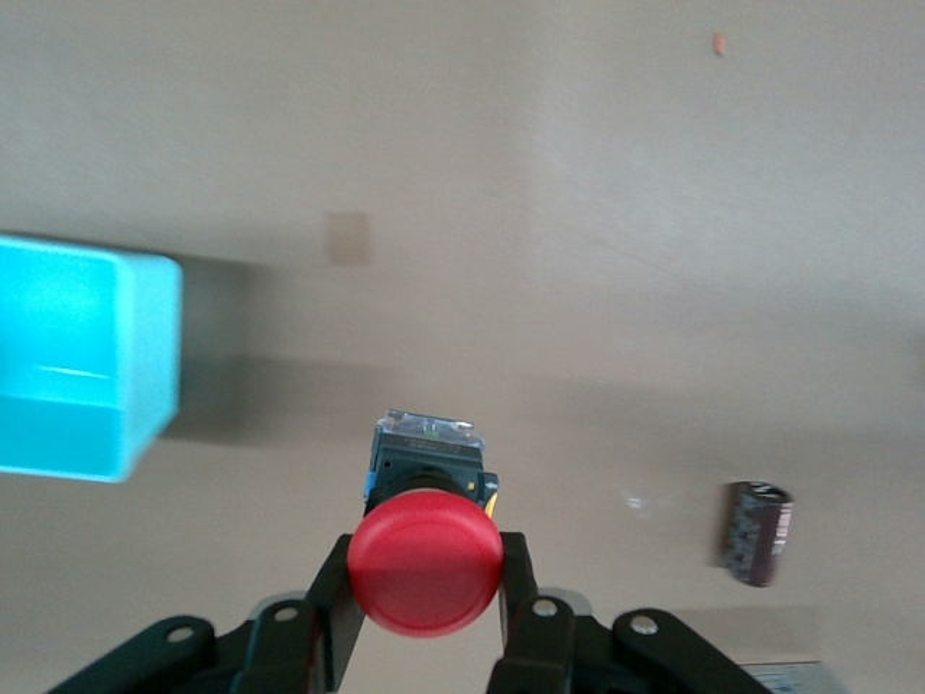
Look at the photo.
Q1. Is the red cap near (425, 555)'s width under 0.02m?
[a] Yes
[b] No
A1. b

